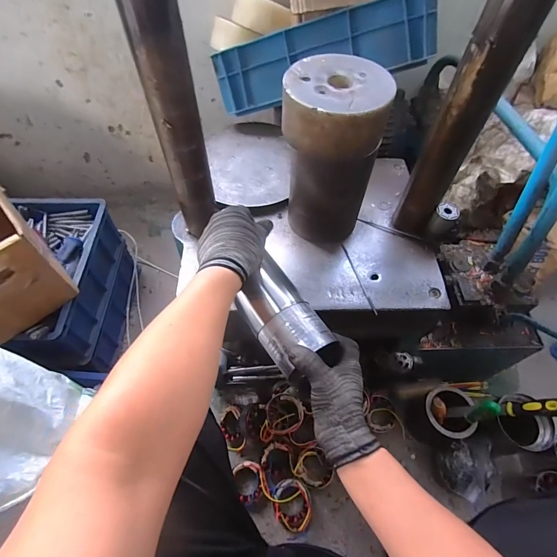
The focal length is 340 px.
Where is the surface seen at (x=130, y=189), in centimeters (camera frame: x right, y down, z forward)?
(-57.0, -34.2, 131.9)

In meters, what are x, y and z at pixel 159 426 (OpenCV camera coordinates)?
(-0.095, 0.119, 0.265)

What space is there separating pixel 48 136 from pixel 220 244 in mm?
1044

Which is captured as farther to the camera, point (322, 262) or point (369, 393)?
point (369, 393)

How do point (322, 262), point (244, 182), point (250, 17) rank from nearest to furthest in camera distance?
1. point (322, 262)
2. point (244, 182)
3. point (250, 17)

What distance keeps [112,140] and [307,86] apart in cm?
96.1

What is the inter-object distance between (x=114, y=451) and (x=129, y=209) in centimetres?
119.6

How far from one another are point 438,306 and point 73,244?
2.688ft

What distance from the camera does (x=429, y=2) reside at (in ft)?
2.08

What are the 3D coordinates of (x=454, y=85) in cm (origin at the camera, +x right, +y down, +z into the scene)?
(22.6, -24.8, 45.3)

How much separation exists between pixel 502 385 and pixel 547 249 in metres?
0.42

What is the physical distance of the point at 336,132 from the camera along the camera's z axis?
1.457ft

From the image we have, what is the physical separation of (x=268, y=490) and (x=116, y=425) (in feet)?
2.09

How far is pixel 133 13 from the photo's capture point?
14.29 inches

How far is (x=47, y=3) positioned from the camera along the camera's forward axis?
33.37 inches

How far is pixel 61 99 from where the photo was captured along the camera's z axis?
1.02m

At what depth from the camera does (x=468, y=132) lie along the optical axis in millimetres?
482

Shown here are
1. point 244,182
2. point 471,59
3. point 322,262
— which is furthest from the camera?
point 244,182

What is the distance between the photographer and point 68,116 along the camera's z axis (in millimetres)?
1075

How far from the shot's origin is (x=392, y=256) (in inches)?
24.69

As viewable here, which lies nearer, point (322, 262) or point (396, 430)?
point (322, 262)

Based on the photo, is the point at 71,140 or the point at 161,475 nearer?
the point at 161,475

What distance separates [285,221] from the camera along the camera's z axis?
2.181ft
